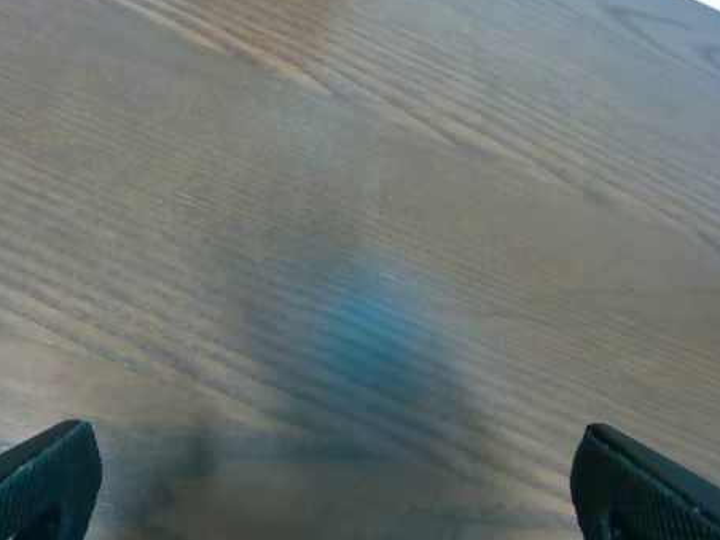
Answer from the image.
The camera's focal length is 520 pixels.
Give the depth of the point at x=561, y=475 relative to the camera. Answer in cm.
21.6 cm.
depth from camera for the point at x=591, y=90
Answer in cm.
38.0 cm.
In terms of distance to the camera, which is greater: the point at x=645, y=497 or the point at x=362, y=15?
The point at x=362, y=15.
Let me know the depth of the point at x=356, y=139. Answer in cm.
27.8 cm.
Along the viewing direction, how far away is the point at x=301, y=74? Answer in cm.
29.0 cm.
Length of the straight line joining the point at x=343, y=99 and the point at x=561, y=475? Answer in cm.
21.5 cm.
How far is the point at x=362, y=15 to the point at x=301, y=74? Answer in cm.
8.3 cm.
